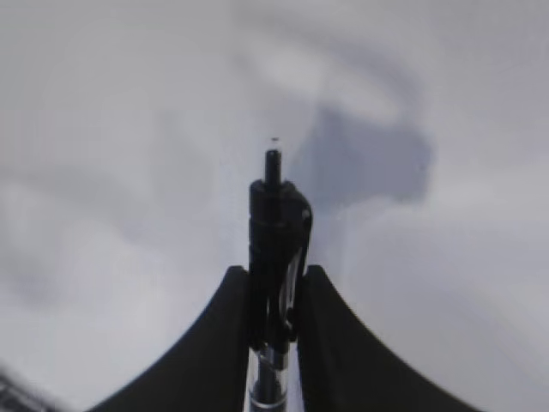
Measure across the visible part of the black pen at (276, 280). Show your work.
Actual span ≈ 1.3 cm
Opposite edges: (249, 280), (301, 280)
Apparent span = 301 − 249 = 52 px
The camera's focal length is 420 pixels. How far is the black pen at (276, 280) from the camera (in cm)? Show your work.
Depth = focal length × actual span / apparent span = 420 × 1.3 / 52 = 10.5 cm
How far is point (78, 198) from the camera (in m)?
0.147
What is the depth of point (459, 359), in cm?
15.6
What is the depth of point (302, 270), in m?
0.109
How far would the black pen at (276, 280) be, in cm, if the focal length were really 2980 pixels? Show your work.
Depth = focal length × actual span / apparent span = 2980 × 1.3 / 52 = 74.5 cm
